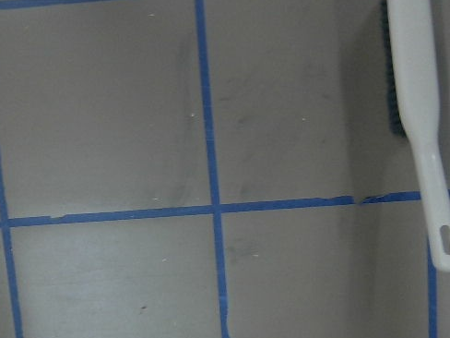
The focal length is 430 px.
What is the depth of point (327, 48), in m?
0.46
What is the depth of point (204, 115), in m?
0.47
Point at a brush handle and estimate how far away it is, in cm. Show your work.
Position in the image: (445, 253)
Endpoints: (426, 144), (449, 271)
Apparent size = sqrt((449 - 426)^2 + (271 - 144)^2) = 129 px
Physical size: about 12.2 cm
Distance from the camera = focal length * physical size / apparent size = 430 * 12.2 / 129 = 40.7 cm
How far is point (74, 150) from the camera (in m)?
0.48
